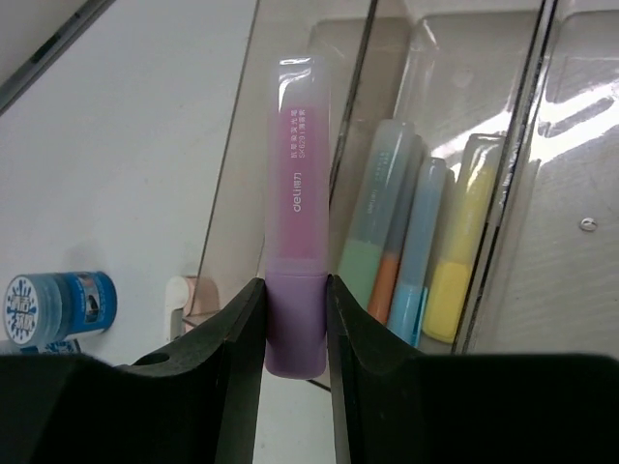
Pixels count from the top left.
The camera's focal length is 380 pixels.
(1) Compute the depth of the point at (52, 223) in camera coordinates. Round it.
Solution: 44 cm
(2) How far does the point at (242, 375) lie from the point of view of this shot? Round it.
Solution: 9 cm
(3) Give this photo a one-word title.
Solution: Highlighters
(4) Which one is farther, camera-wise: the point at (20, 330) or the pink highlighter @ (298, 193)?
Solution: The point at (20, 330)
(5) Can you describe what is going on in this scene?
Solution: A black gripper is holding a pink pen marked "deli" upright over a clear plastic container with dividers. Green, orange, blue and yellow pens lie in one of its compartments. A blue jar-like item lies on the pale surface to the left.
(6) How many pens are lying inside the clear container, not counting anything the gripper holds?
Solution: There are four pens lying in the clear container.
